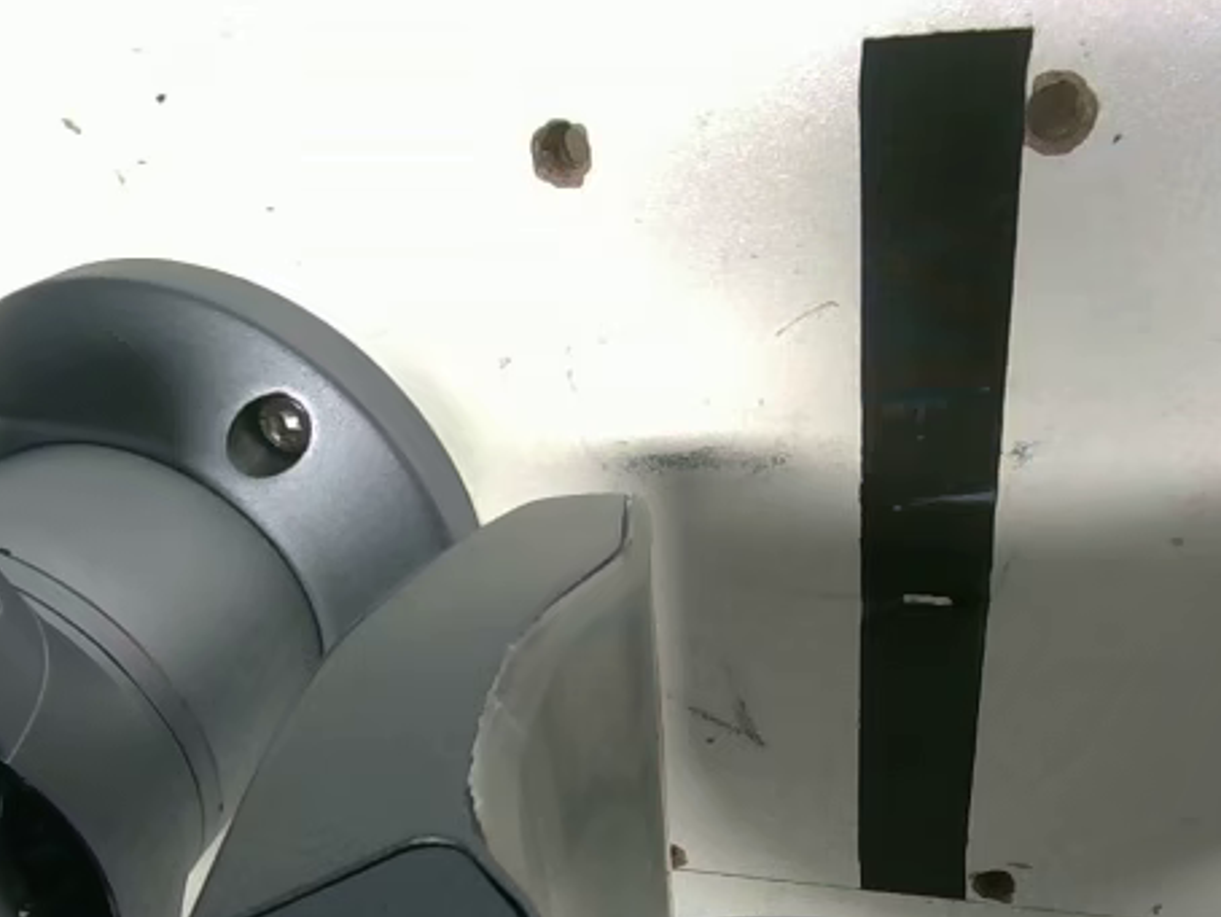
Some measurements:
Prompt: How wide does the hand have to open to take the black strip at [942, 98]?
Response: 1.9 centimeters

